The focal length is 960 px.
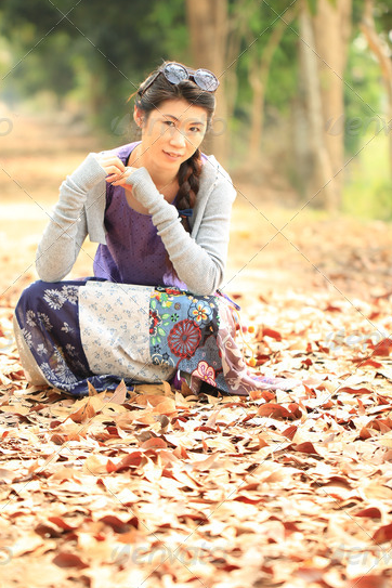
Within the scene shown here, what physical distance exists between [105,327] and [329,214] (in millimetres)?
8562

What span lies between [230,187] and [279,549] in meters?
1.85

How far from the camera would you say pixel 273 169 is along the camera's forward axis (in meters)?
17.5

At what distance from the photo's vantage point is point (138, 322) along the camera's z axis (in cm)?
391

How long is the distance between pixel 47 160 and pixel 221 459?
60.1ft

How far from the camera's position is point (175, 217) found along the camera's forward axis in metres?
3.77

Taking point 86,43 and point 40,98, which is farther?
point 40,98

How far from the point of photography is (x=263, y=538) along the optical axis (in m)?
2.63

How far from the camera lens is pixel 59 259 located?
3.88 m

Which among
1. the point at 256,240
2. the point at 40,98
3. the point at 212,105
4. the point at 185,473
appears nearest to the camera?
the point at 185,473

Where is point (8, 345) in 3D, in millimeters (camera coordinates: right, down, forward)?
(-985, 272, 5011)

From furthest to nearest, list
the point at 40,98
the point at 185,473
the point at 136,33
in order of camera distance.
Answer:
the point at 40,98, the point at 136,33, the point at 185,473

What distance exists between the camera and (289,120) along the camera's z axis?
16980 millimetres

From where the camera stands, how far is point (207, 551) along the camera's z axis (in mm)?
2578

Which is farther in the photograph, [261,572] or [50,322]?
[50,322]

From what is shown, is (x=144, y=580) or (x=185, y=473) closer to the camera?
(x=144, y=580)

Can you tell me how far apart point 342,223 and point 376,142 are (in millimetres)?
11960

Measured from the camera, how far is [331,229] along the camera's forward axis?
34.7 ft

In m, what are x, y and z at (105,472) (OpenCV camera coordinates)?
(-0.29, 0.58, 3.11)

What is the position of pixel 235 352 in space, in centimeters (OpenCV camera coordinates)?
(16, 24, 392)

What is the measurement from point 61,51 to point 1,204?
17737 millimetres

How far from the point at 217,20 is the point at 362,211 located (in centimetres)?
385

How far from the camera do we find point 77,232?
3946 mm
